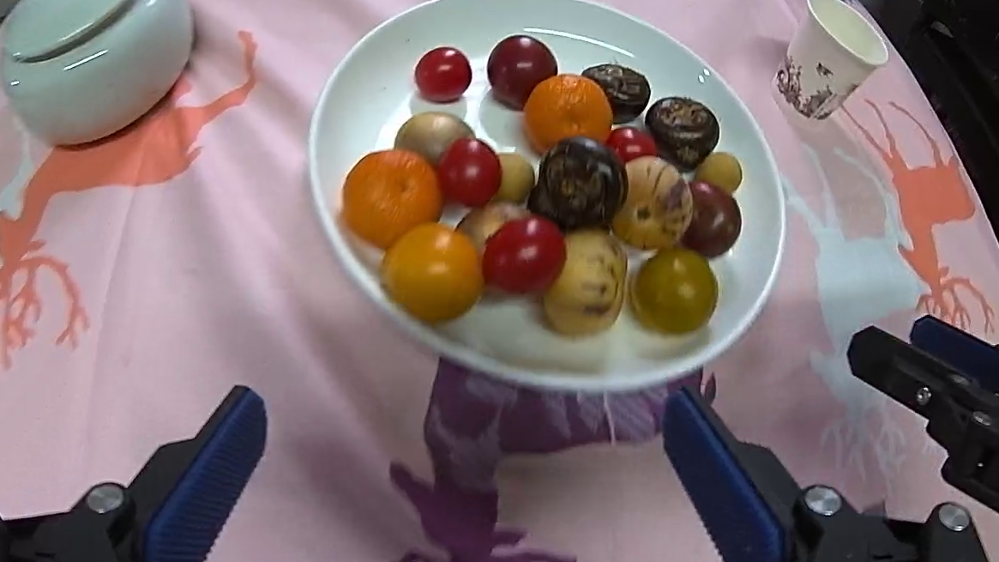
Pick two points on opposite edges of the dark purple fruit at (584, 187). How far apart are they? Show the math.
Actual span ≈ 3.9 cm
Endpoints: (539, 165), (621, 206)
Apparent span = √((621 - 539)² + (206 - 165)²) = 92 px
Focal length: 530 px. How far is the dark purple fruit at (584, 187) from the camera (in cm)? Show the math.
Depth = focal length × actual span / apparent span = 530 × 3.9 / 92 = 22.5 cm
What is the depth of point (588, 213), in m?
0.214
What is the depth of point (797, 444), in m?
0.222
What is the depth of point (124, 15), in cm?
23.3
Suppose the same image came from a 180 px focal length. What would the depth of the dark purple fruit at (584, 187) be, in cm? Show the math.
Depth = focal length × actual span / apparent span = 180 × 3.9 / 92 = 7.6 cm
